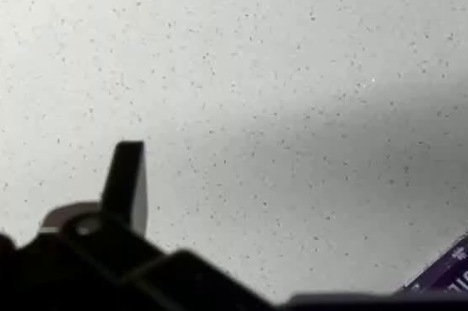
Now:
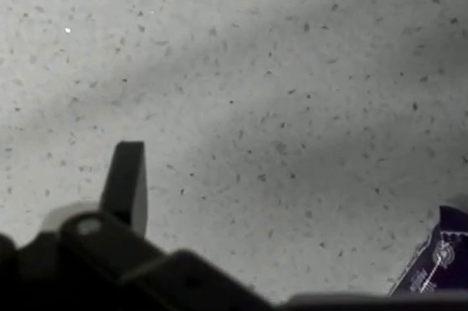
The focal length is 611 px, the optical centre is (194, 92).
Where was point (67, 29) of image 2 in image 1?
[318, 81]
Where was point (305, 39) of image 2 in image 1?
[436, 119]
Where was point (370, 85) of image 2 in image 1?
[460, 149]
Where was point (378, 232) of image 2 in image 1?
[441, 224]
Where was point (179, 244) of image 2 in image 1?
[335, 205]
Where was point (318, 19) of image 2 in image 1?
[445, 111]
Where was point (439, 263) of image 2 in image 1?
out of view
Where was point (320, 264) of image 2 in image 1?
[406, 234]
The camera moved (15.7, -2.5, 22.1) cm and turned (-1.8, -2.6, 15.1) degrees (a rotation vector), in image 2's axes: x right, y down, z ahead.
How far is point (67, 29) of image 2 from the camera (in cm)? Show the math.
In image 1: (318, 81)
Lens distortion: small
Corrected for the turn = (318, 81) rotated by (1.8, 2.6, -15.1) degrees = (337, 26)
Disparity in x = 337 - 67 = 270 px
Pixels from centre = 337 - 194 = 143 px
Depth = (focal length · move right - pixels from centre · move ahead) / disparity = (611 · 15.7 - 143 · 22.1) / 270 = (9592.7 - 3160.3) / 270 = 6432.4 / 270 = 23.8 cm
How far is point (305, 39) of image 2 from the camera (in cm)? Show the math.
In image 1: (436, 119)
Lens distortion: small
Corrected for the turn = (436, 119) rotated by (1.8, 2.6, -15.1) degrees = (465, 31)
Disparity in x = 465 - 305 = 160 px
Pixels from centre = 465 - 194 = 271 px
Depth = (focal length · move right - pixels from centre · move ahead) / disparity = (611 · 15.7 - 271 · 22.1) / 160 = (9592.7 - 5989.1) / 160 = 3603.6 / 160 = 22.5 cm
